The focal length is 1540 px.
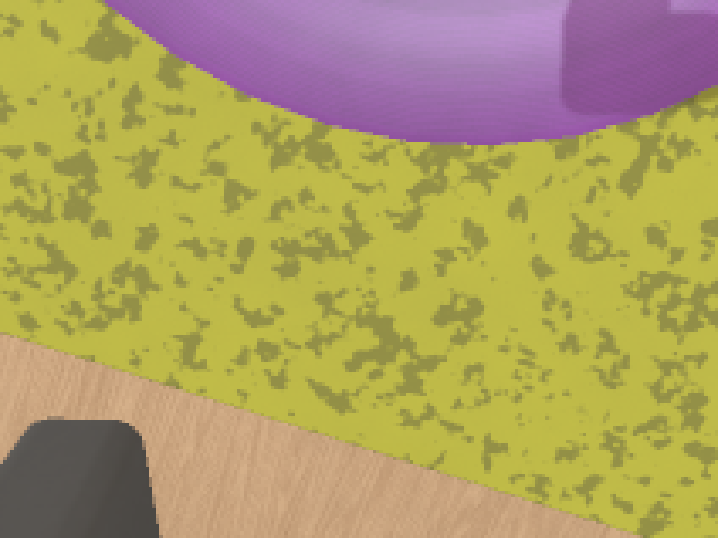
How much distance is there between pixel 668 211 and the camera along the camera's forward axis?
1.241ft

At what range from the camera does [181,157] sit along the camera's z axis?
0.395 m

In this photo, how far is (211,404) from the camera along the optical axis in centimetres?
162.7

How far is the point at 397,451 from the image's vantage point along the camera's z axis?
0.430m

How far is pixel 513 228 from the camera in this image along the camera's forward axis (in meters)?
0.388
